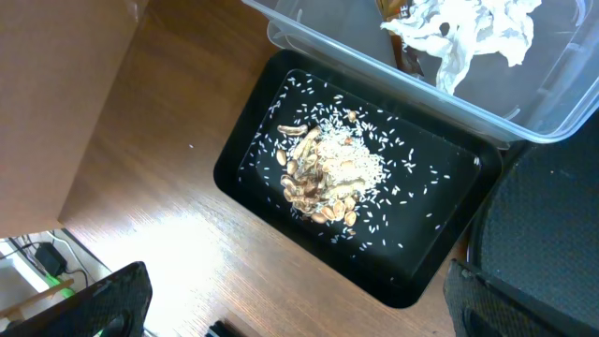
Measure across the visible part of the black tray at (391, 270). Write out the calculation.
True size ≈ 27.9 cm
Edges: (249, 99), (457, 237)
Apparent size = √((457 − 249)² + (237 − 99)²) = 250 px
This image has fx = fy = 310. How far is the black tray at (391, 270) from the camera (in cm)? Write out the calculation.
Distance = focal length × true size ÷ apparent size = 310 × 27.9 ÷ 250 = 34.6 cm
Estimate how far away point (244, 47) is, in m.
0.42
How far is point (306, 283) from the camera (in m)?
0.38
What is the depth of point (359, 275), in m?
0.35
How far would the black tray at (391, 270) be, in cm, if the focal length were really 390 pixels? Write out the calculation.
Distance = focal length × true size ÷ apparent size = 390 × 27.9 ÷ 250 = 43.5 cm
